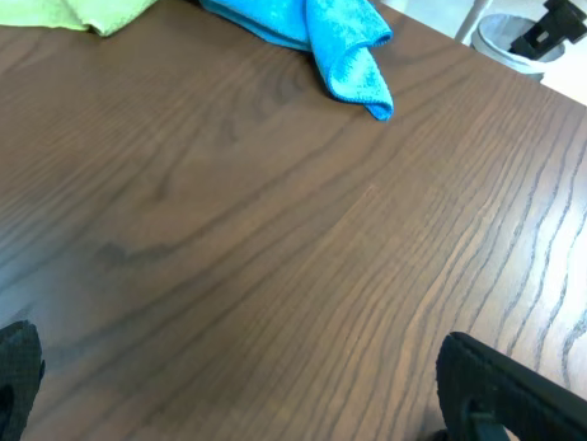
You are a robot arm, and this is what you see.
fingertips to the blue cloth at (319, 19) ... 32.4 cm.
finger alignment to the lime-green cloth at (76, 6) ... Left by 14.3 cm, then up by 8.4 cm.
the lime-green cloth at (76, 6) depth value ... 35.7 cm.
